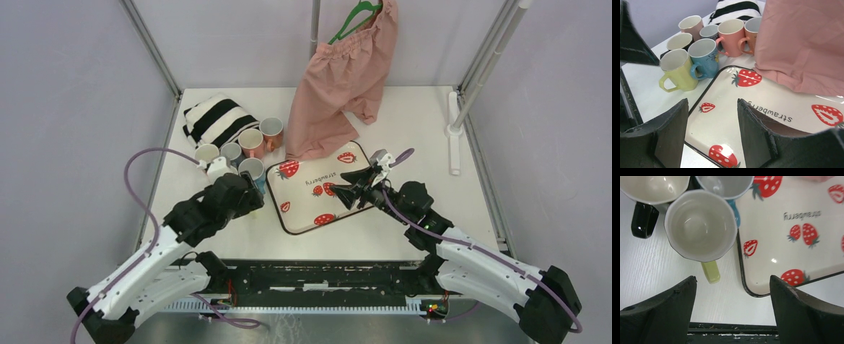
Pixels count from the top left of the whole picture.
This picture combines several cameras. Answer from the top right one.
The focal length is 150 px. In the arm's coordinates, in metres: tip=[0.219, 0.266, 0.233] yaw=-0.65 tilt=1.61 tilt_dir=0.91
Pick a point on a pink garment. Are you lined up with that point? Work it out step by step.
Pink garment: pixel (811, 42)
Going straight down, the gripper lands at: (738, 161)
Error right in the image ≈ 0.208 m
Error up in the image ≈ 0.224 m
Image right, in the arm's axes = (cos(yaw), sin(yaw)) = (cos(-0.65), sin(-0.65)) = (0.796, -0.605)
Image up, in the arm's axes = (-sin(yaw), cos(yaw)) = (0.605, 0.796)
Move = error right · image right + error up · image up = 0.208 · (0.796, -0.605) + 0.224 · (0.605, 0.796) = (0.301, 0.052) m
Target = tip + move = (0.219, 0.266) + (0.301, 0.052) = (0.520, 0.318) m
Length of the move = √(0.301² + 0.052²) = 0.305 m
Lined up (within 0.02 m)? 0.305 ≥ 0.02, so no
